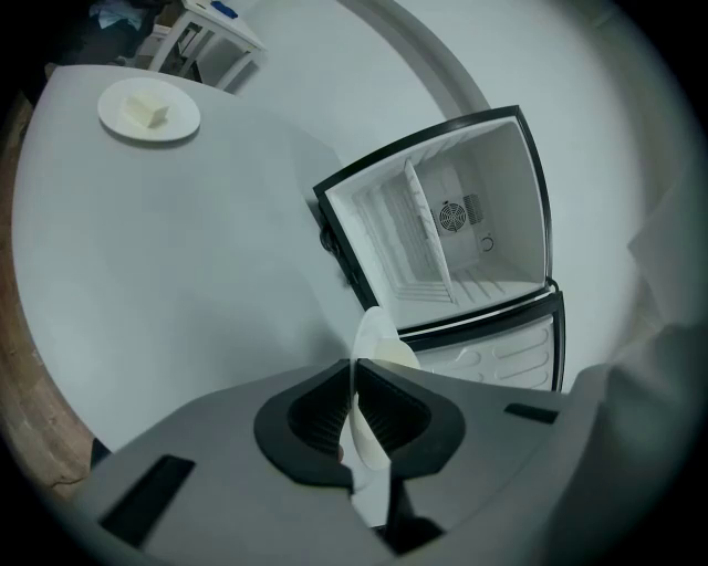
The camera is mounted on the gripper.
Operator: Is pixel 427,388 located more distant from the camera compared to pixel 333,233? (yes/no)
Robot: no
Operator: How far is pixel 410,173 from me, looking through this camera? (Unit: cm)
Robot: 30.1
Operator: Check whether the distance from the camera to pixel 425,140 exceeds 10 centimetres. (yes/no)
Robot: yes
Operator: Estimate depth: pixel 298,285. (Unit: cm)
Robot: 26.1
